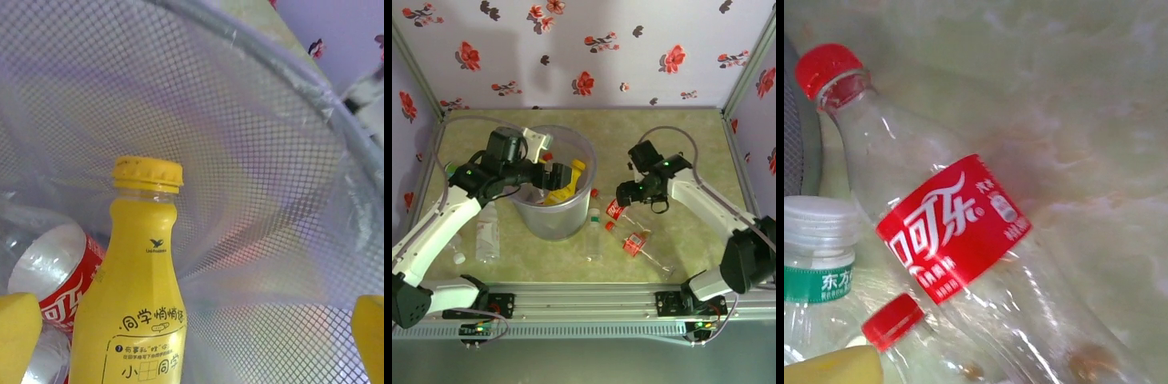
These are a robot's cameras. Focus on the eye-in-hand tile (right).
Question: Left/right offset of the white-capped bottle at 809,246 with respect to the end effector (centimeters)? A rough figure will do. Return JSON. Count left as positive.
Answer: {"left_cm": 11}

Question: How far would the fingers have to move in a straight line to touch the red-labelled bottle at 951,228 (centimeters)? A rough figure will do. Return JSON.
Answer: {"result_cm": 7}

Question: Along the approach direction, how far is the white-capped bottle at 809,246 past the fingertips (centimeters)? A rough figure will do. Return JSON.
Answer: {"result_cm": 9}

